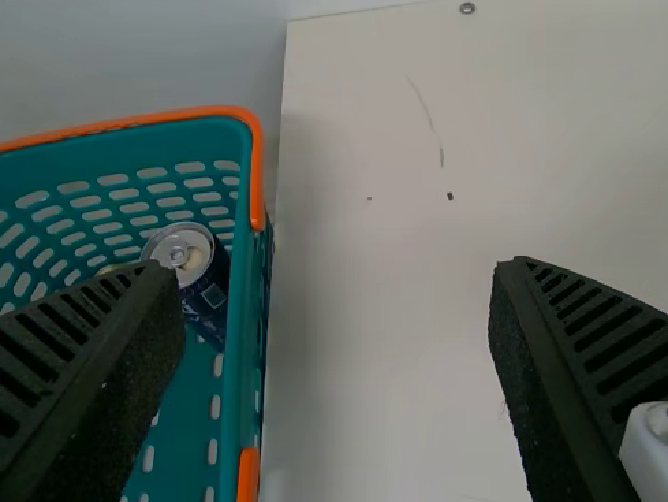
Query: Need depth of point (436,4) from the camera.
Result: 0.480 m
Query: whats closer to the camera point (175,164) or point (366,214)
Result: point (366,214)
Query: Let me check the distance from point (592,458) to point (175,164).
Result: 0.423 m
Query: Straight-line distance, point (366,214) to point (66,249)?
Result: 0.302 m
